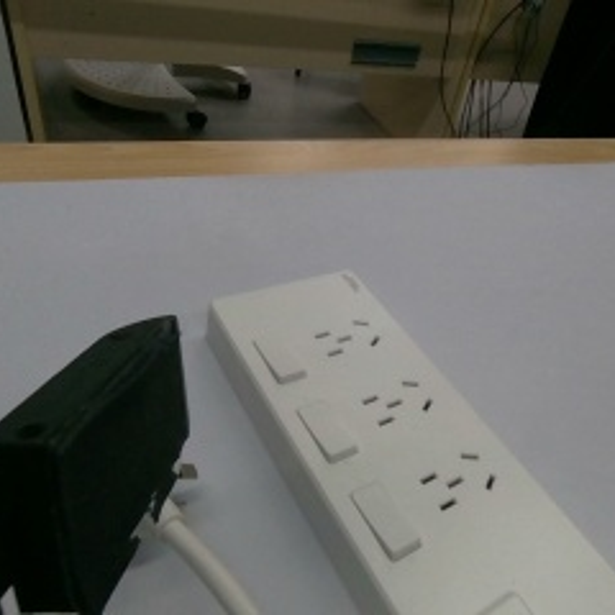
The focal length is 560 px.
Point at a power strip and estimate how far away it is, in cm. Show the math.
Location: (395, 449)
Edges: (327, 547), (478, 415)
Apparent span = √((478 - 327)² + (547 - 415)²) = 201 px
Actual span ≈ 8.8 cm
Depth = focal length × actual span / apparent span = 560 × 8.8 / 201 = 24.5 cm
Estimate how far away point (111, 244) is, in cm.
33.3
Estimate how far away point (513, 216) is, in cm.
46.4
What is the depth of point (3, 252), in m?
0.309
